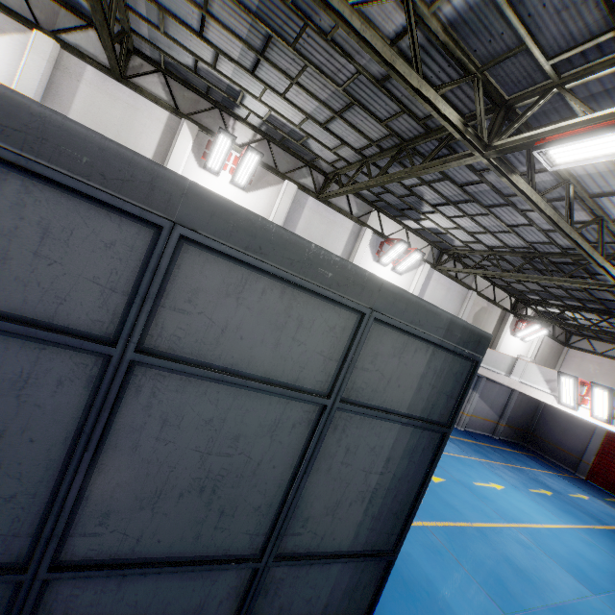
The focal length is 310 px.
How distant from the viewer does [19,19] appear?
27.6 feet

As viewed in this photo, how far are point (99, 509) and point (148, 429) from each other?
0.76 meters

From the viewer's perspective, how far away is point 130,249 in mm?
2254

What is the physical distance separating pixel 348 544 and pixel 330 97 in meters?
9.53

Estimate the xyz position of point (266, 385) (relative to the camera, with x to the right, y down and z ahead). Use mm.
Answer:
(-380, 729, 2863)

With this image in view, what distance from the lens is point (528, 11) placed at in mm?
4508

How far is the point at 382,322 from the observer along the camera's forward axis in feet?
11.0

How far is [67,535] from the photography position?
97.1 inches

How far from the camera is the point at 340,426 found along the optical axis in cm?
339

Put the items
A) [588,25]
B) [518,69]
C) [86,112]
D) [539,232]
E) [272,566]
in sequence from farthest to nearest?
[539,232]
[86,112]
[518,69]
[588,25]
[272,566]

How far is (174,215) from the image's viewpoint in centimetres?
228

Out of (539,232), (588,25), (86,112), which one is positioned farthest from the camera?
(539,232)

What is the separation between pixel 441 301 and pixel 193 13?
50.7 ft

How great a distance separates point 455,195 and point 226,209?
10.3 meters

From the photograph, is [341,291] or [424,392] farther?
[424,392]

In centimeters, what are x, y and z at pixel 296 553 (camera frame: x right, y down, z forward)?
(-13, 280, 349)

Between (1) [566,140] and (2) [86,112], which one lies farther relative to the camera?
(2) [86,112]

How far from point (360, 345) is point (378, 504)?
2.23 meters

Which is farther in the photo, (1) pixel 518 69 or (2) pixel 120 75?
(2) pixel 120 75

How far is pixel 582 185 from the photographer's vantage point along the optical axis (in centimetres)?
756

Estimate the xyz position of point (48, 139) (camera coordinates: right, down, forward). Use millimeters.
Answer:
(-1614, -1045, 1917)

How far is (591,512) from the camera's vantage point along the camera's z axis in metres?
13.8

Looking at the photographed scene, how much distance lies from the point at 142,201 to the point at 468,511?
11.4m
